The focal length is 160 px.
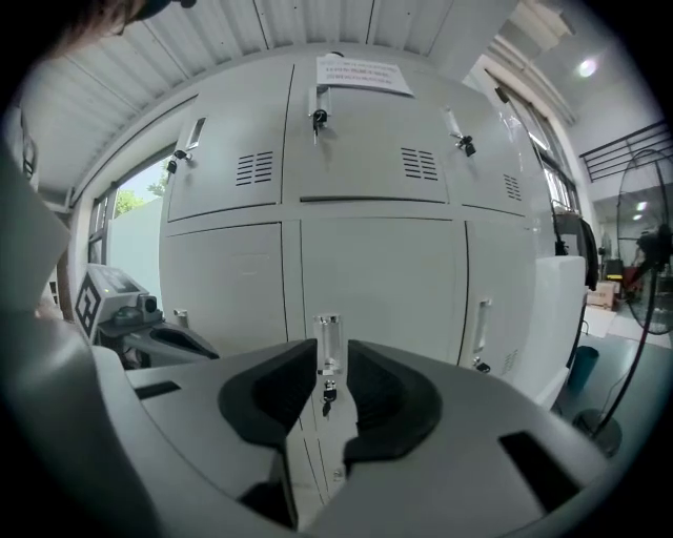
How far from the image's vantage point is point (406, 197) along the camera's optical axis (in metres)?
0.237

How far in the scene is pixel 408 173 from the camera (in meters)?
0.236

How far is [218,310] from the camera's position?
0.238m

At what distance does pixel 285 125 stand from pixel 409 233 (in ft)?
0.986

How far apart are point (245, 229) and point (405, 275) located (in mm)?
269

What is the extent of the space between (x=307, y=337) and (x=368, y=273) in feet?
0.466

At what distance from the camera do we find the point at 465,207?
0.790 feet

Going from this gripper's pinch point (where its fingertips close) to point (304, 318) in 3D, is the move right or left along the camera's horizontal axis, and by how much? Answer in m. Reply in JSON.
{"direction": "left", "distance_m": 0.043}

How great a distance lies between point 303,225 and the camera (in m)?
0.238

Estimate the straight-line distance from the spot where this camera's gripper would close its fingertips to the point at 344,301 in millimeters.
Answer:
135

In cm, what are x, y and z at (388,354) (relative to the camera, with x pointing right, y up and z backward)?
(2.9, -5.0, -7.9)

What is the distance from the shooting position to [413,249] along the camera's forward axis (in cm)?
24.0

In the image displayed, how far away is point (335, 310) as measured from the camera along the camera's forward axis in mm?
240

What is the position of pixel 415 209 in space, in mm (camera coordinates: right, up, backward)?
(133, 92, -240)

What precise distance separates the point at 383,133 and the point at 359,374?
0.346 m

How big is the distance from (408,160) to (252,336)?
40.9cm

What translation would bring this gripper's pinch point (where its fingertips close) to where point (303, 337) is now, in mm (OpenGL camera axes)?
(-46, -66, -134)

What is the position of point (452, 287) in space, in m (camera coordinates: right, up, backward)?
(0.206, -0.040, -0.242)

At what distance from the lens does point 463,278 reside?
9.46 inches

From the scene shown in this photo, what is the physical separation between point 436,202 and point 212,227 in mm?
396

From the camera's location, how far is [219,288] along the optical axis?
0.778 feet

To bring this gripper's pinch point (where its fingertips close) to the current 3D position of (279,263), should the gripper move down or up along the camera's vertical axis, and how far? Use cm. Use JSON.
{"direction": "up", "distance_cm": 5.5}
